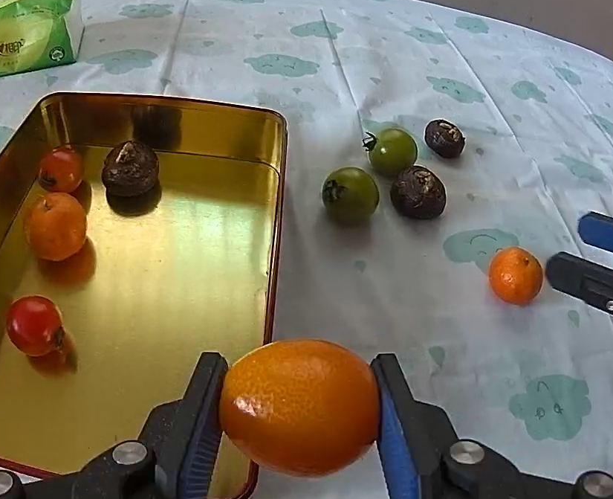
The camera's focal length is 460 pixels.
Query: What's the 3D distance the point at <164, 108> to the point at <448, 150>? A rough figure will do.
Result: ~9in
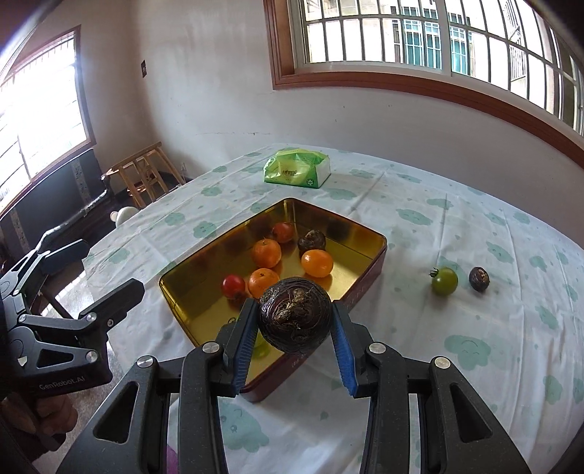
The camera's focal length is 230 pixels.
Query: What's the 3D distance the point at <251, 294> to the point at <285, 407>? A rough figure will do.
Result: ~5in
